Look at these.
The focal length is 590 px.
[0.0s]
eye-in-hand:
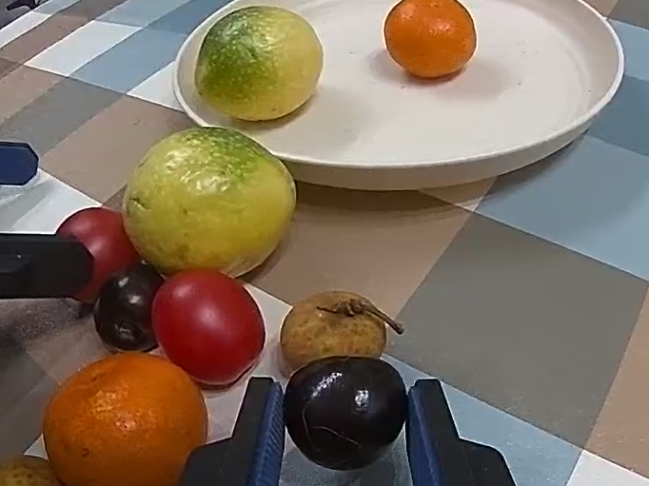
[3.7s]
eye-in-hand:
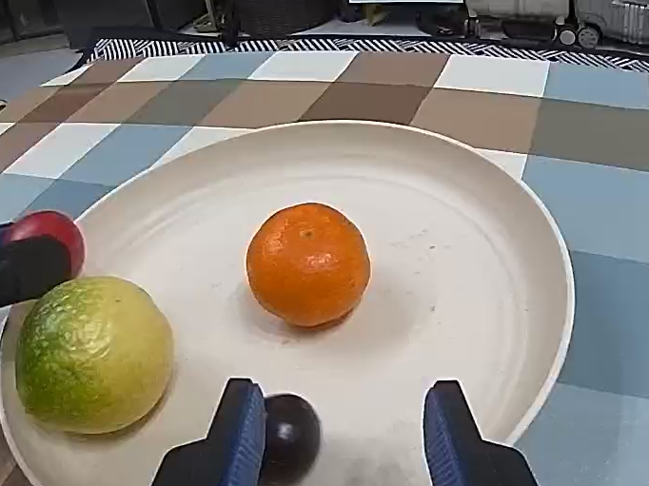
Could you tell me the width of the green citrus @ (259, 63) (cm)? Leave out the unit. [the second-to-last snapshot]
5.1

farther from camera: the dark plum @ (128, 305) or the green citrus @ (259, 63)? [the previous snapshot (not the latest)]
green citrus

